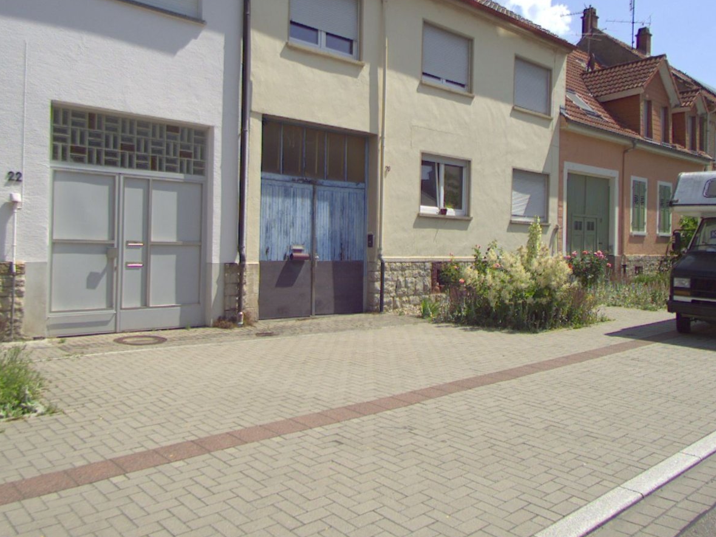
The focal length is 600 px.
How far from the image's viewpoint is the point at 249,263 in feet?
34.3

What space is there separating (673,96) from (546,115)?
8.36m

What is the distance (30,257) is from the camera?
8.02 meters

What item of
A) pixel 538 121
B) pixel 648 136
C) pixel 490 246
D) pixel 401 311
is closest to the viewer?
pixel 401 311

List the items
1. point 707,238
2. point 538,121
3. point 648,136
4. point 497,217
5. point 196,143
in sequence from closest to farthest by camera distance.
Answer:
point 196,143 → point 707,238 → point 497,217 → point 538,121 → point 648,136

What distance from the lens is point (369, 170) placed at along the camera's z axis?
12.6 m

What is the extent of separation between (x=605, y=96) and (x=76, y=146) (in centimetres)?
1828

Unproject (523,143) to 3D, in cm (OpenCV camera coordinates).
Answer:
(432, -317, 1595)

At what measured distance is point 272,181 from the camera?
36.1 feet

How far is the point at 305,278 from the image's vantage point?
37.9 ft

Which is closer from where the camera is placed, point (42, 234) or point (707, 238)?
point (42, 234)

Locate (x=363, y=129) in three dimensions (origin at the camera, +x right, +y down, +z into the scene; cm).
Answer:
(11, -273, 1223)

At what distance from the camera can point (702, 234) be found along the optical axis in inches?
419

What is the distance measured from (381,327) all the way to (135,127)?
16.6 ft

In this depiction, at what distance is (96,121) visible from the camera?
8.70 meters

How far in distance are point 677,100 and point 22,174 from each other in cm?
2204

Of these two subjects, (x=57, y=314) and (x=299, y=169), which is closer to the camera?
(x=57, y=314)

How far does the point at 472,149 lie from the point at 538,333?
6.03m

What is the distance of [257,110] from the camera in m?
10.4

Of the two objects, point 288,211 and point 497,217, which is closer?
point 288,211

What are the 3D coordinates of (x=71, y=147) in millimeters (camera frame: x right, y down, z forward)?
(-4176, -1689, 8493)

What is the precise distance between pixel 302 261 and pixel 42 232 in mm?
4757

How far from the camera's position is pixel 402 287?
13036mm
